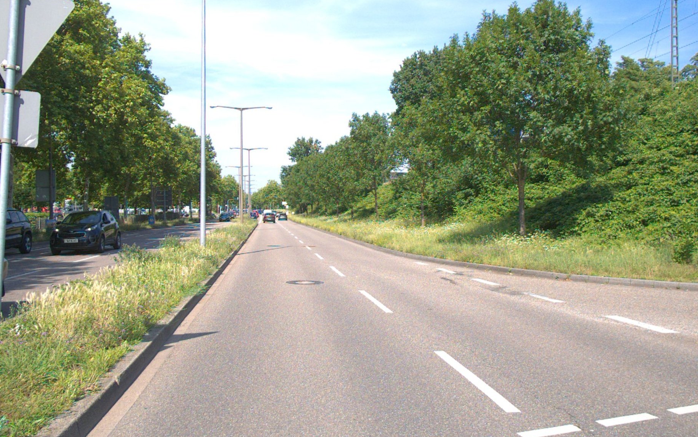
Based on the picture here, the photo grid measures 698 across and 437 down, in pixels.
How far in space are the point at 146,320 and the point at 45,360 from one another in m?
2.21

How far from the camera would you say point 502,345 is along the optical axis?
23.0 ft

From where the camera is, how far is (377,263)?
61.8 ft

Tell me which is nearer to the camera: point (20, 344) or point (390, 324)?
point (20, 344)

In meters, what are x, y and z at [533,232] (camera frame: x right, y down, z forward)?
(7.44, 0.52, 24.79)

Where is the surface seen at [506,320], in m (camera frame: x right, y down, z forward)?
(2.19, 1.36, 8.58)

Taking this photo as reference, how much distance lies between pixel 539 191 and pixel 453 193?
10348 mm

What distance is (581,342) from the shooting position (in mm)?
7157

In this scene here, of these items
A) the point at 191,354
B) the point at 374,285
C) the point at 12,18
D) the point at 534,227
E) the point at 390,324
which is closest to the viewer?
the point at 12,18

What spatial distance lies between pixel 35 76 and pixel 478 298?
27860mm

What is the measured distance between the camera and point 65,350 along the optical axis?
16.7 ft

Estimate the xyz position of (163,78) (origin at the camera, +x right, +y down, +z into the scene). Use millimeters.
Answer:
(-15299, -11020, 50647)

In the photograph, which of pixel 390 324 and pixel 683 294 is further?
pixel 683 294

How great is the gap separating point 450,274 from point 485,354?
932 cm

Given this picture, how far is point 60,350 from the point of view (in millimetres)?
5093

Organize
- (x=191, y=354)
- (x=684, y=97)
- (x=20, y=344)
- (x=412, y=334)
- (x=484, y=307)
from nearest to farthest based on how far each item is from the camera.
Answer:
(x=20, y=344)
(x=191, y=354)
(x=412, y=334)
(x=484, y=307)
(x=684, y=97)

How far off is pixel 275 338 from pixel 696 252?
13204 millimetres

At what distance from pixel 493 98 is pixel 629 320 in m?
12.9

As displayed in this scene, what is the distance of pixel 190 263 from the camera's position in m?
12.9

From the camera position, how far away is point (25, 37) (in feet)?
15.7

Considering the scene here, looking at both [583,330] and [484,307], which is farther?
[484,307]

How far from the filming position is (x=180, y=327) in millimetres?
7889

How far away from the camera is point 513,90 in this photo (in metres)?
19.6
